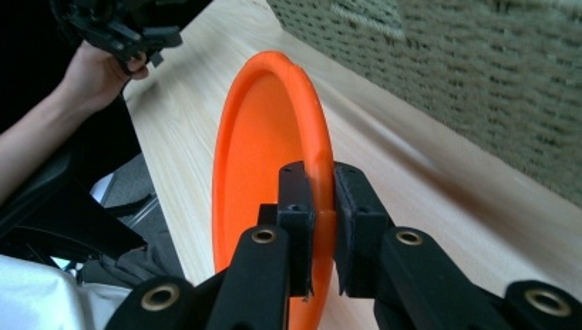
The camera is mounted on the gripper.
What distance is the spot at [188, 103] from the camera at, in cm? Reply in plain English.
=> The spot at [188, 103] lies at roughly 42.3 centimeters from the camera.
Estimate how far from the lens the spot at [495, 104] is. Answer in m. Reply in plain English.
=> The spot at [495, 104] sits 0.166 meters from the camera.
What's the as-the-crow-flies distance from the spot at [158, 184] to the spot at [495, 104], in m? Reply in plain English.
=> The distance from the spot at [158, 184] to the spot at [495, 104] is 0.340 meters.
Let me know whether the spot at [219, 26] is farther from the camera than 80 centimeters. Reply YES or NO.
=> NO
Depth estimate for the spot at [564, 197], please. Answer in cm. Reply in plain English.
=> Measured from the camera, the spot at [564, 197] is 17.6 centimeters away.
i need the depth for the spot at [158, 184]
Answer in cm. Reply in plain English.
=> The camera is separated from the spot at [158, 184] by 36.8 centimeters.
